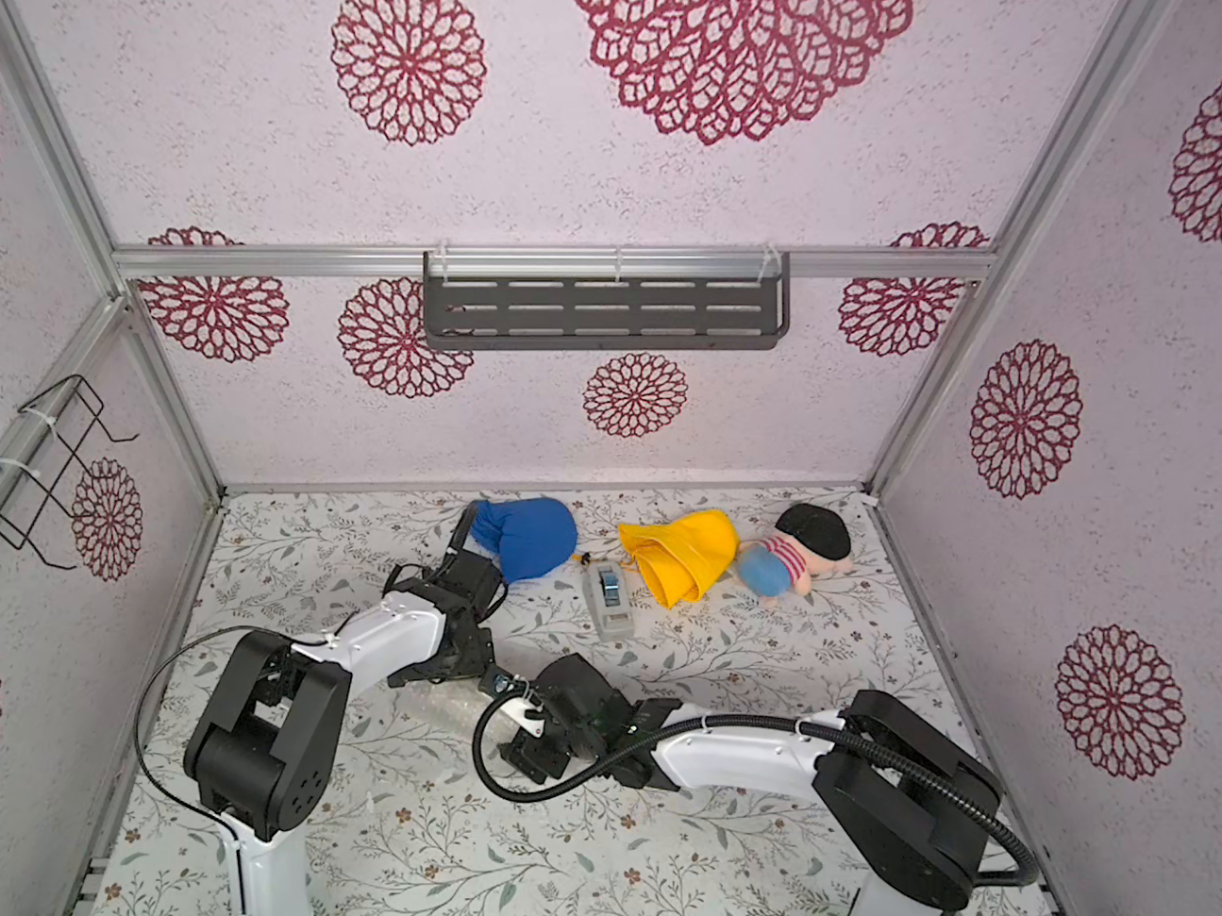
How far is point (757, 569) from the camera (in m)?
1.058
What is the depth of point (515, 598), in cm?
109.1
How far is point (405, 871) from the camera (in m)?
0.837
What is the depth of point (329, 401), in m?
1.138
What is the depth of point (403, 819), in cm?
87.3
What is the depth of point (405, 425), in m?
1.186
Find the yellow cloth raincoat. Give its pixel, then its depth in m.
(679, 557), 1.045 m
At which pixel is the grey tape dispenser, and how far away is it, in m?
(610, 580), 1.040 m
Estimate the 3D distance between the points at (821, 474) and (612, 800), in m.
0.738
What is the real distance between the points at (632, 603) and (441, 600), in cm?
45.3
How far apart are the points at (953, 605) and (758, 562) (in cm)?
31.8
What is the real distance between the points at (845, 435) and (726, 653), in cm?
46.6
